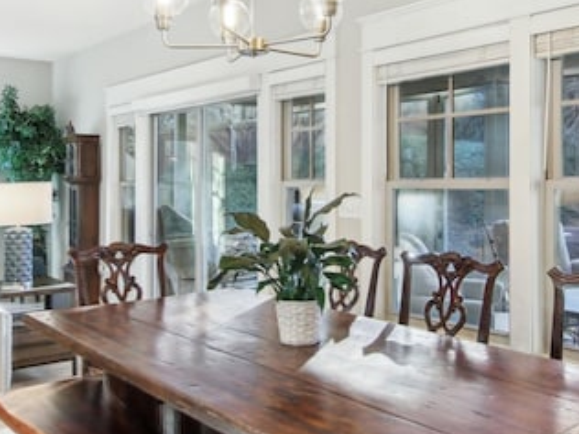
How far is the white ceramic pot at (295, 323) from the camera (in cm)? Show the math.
Edge pixels: (276, 323), (323, 323)
Actual size ≈ 15.2 cm
Size in pixels = 323 - 276 = 47 px
Focal length ≈ 670 px
Distance from the camera = focal length × actual size / size in pixels = 670 × 15.2 / 47 = 216.7 cm
